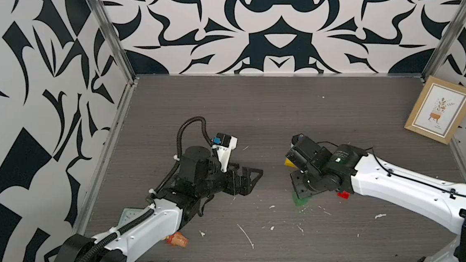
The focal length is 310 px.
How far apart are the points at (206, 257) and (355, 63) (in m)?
0.86
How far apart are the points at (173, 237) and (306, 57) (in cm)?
77.0
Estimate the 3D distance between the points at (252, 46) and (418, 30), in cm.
59.4
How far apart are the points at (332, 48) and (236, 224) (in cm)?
71.2
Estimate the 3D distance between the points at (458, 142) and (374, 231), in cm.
49.3
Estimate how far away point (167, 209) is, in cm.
59.9
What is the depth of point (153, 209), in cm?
56.4
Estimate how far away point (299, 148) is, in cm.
63.5
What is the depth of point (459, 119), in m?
0.99
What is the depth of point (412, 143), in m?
1.06
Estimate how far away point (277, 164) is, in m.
0.99
